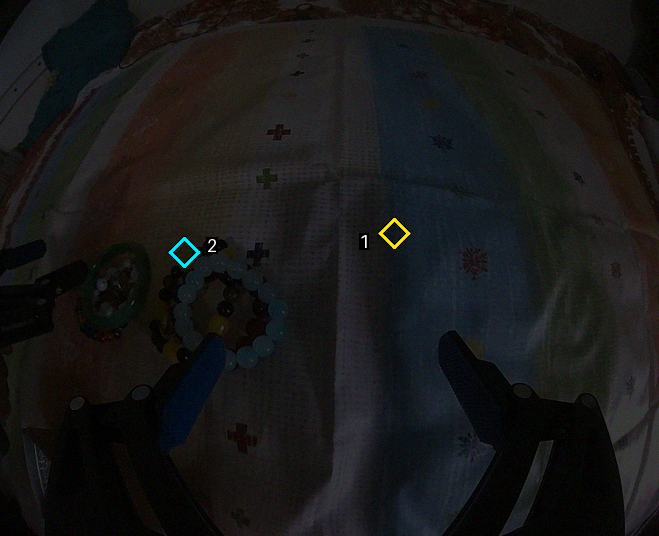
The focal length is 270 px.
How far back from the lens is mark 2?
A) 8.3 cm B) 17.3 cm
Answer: B
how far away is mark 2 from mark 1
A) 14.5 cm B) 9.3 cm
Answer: A
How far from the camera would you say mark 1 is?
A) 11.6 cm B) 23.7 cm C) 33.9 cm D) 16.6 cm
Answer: D
